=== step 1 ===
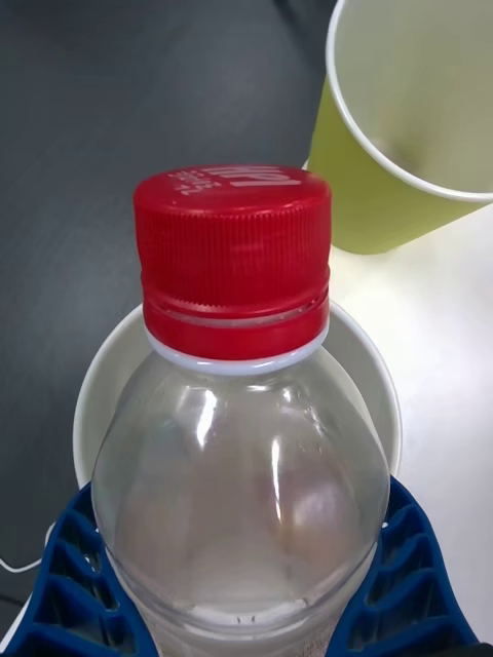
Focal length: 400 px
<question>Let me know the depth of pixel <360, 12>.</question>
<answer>30.6 cm</answer>
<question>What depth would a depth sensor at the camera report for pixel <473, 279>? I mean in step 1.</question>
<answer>51.3 cm</answer>
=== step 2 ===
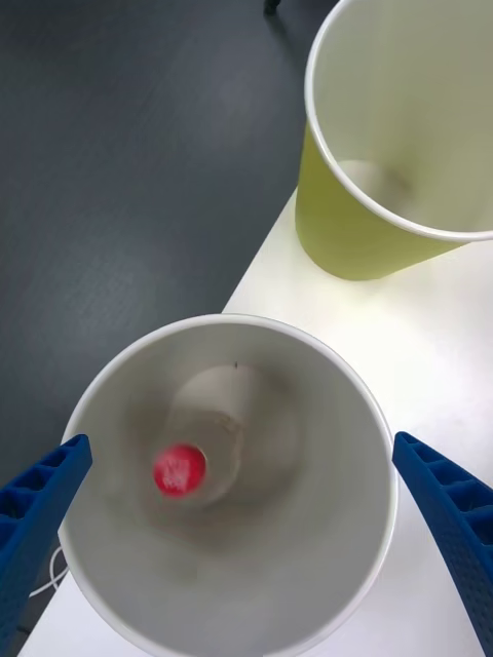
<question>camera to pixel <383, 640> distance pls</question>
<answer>44.5 cm</answer>
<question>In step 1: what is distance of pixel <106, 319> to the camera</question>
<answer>115.4 cm</answer>
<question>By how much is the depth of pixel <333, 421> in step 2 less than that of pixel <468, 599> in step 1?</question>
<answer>14.6 cm</answer>
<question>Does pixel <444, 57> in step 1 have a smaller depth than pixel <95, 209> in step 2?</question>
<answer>Yes</answer>
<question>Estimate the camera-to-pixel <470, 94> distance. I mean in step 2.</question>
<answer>34.4 cm</answer>
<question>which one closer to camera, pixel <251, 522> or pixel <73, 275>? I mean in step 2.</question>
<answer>Pixel <251, 522></answer>
